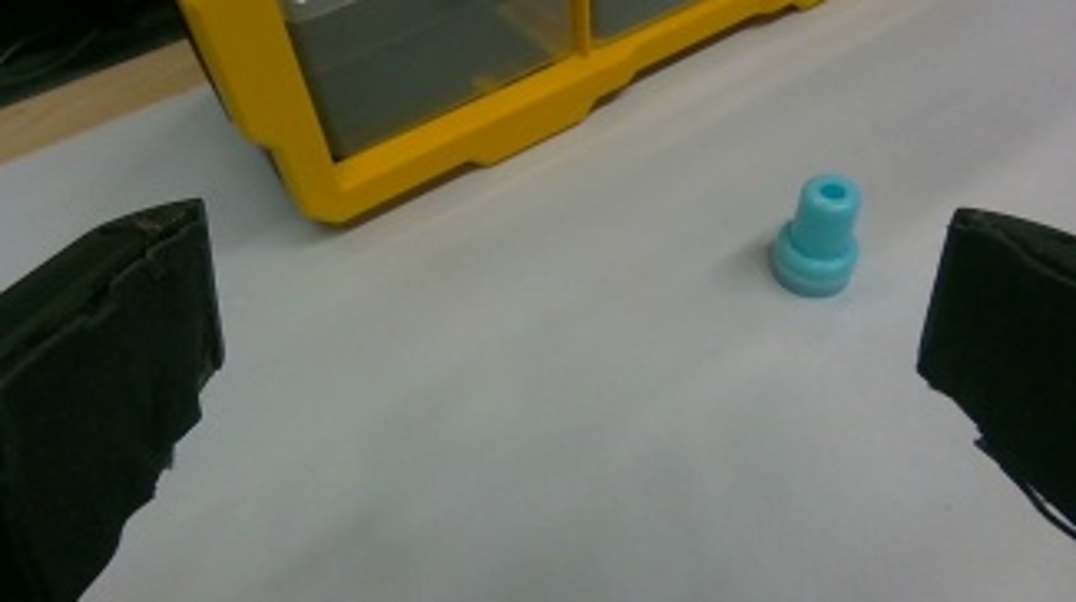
Determine the physical width of the small blue cap seen at (x=816, y=246).
Approximately 0.9 inches.
the depth at the small blue cap seen at (x=816, y=246)?
Approximately 9.1 inches.
Measure the small blue cap seen at (x=816, y=246) for me, longest side.
Approximately 1.6 inches.
